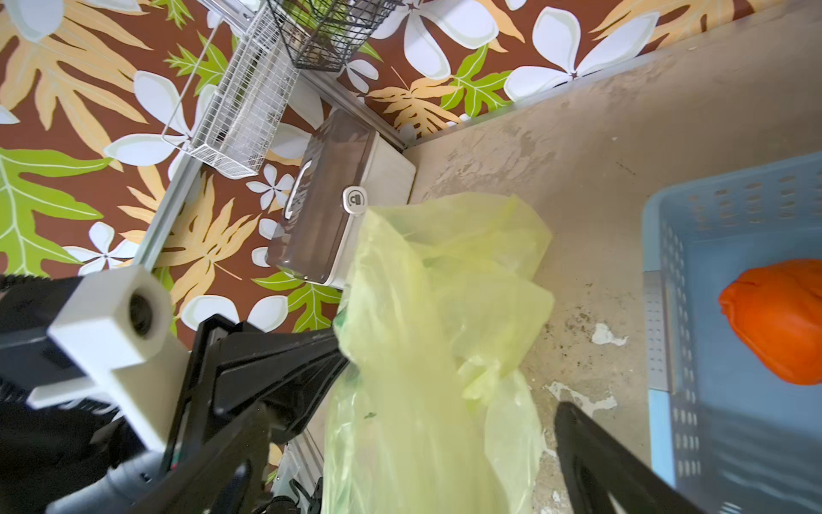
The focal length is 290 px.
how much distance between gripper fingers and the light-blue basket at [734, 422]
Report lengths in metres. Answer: 0.281 metres
